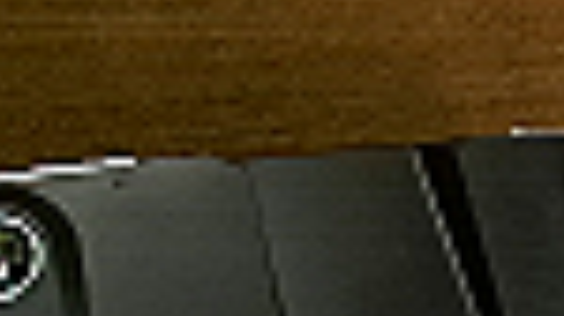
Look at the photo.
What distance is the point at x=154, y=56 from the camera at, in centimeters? 86.2 centimeters
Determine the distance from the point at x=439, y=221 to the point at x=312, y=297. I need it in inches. 5.8 inches
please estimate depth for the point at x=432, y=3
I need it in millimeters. 946 millimeters
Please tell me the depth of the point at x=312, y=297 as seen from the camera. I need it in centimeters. 54.1 centimeters
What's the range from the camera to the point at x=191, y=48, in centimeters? 86.8 centimeters
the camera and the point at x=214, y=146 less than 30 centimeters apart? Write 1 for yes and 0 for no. 0
